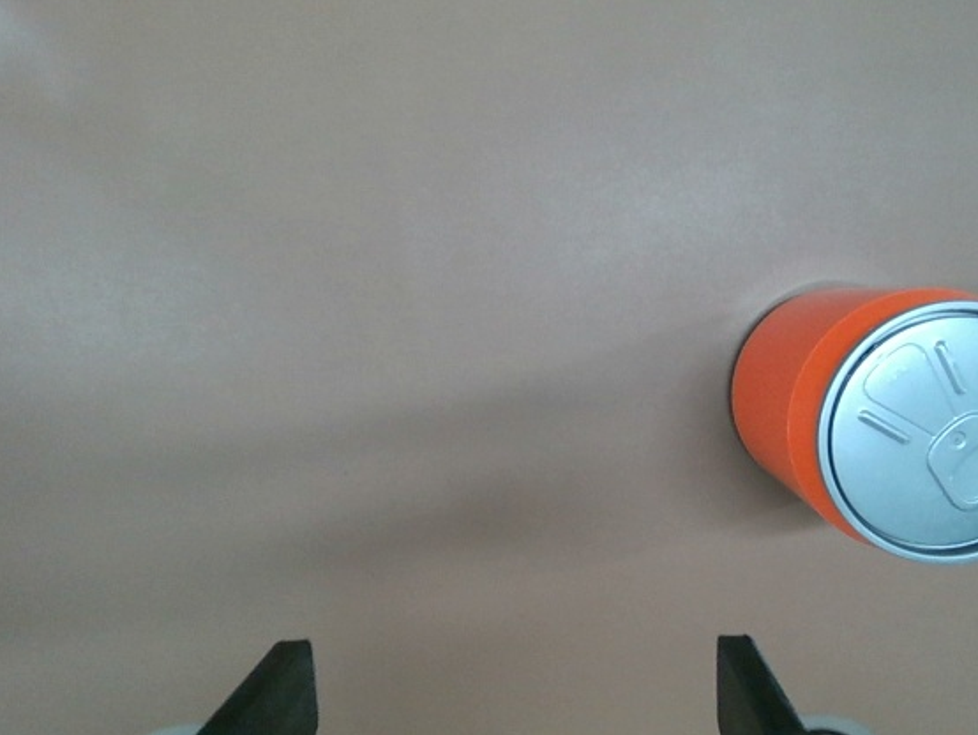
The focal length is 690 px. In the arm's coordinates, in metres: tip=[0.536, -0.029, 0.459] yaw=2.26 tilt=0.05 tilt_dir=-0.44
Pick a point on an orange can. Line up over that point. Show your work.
Orange can: at (920, 414)
Spot straight below the gripper: (569, 393)
Offset right in the image: about 0.220 m
Offset up in the image: about 0.012 m (measured parallel to the ground, though from here the point appears below the landing spot)
Image right, in the arm's axes = (cos(yaw), sin(yaw)) = (cos(2.26), sin(2.26)) = (-0.636, 0.772)
Image up, in the arm's axes = (-sin(yaw), cos(yaw)) = (-0.772, -0.636)
Move = offset right * image right + offset up * image up = 0.220 * (-0.636, 0.772) + 0.012 * (-0.772, -0.636) = (-0.149, 0.162) m
Target = tip + move = (0.536, -0.029) + (-0.149, 0.162) = (0.387, 0.133) m
Length of the move = sqrt((-0.149)^2 + 0.162^2) = 0.220 m
Lined up before moving (within 0.02 m)? 0.220 >= 0.02, so no
